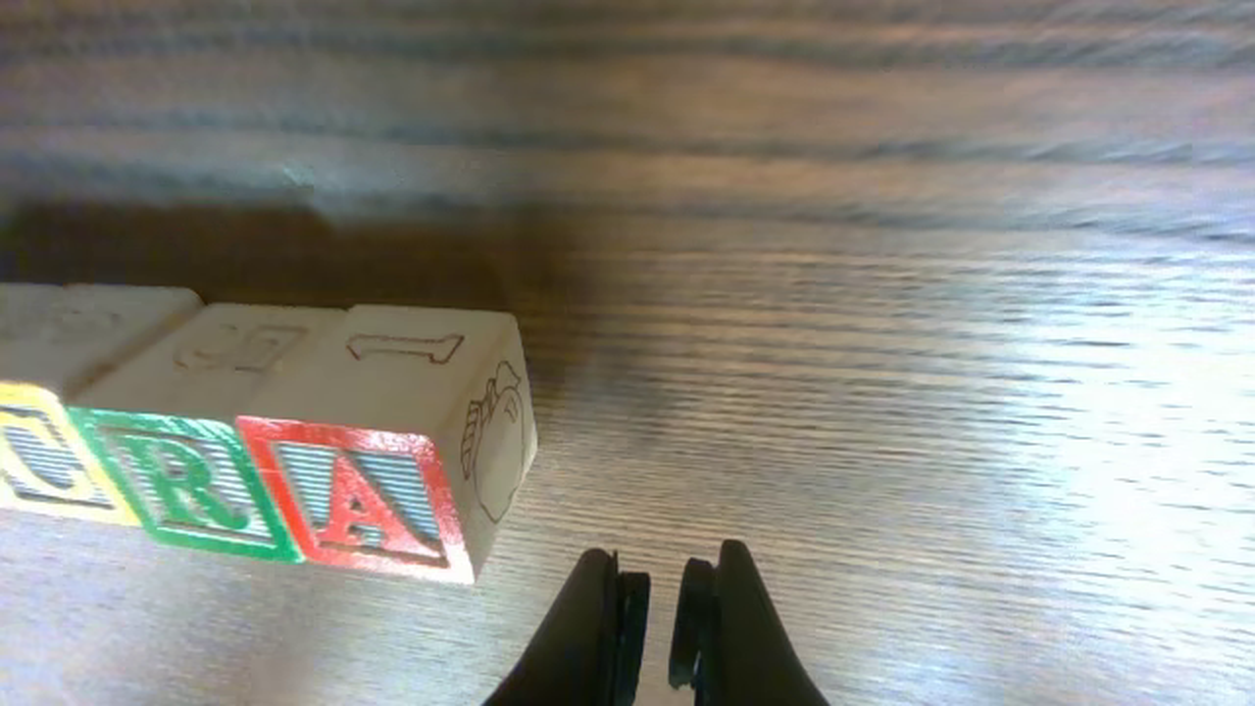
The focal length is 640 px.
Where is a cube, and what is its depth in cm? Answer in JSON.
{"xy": [389, 434], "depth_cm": 8.0}
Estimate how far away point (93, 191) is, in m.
0.109
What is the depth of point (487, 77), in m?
0.084
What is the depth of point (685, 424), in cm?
10.9
